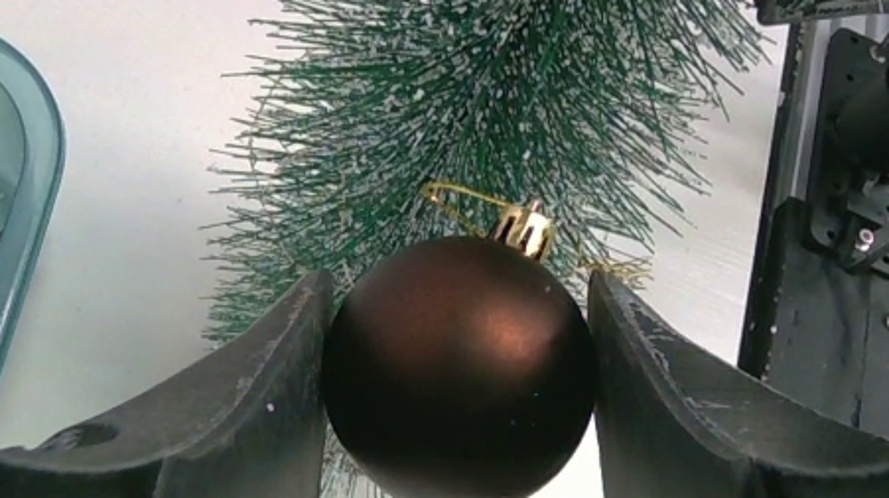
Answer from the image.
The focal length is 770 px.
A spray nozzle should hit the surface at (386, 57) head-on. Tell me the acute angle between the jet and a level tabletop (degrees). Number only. 28
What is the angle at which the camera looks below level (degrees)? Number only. 64
